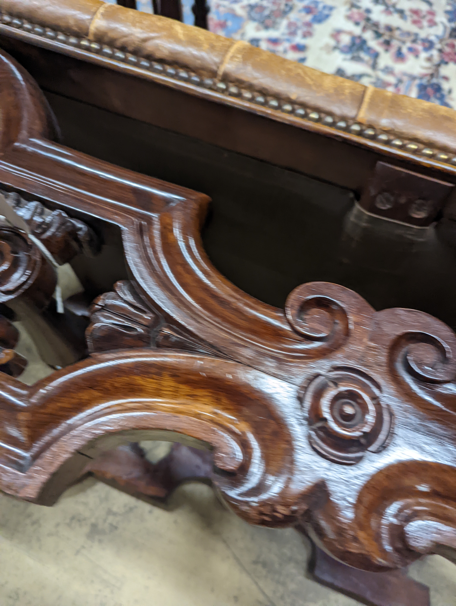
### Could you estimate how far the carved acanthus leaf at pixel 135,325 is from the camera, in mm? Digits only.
311

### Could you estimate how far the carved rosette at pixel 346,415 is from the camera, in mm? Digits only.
272

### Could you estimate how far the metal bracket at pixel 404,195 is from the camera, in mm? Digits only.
378

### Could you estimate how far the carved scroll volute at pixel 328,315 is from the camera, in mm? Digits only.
294

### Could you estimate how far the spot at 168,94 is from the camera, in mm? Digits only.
388

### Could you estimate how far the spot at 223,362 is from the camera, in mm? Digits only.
289

